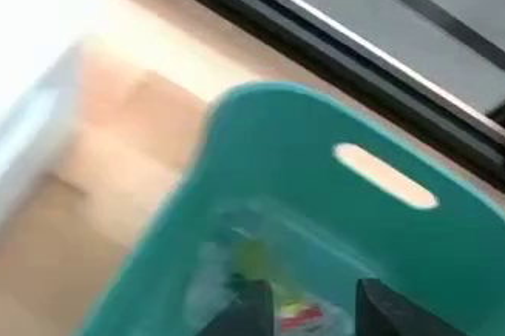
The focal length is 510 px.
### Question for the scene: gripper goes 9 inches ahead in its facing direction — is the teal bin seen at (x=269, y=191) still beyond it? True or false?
False

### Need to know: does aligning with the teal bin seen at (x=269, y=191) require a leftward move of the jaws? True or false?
True

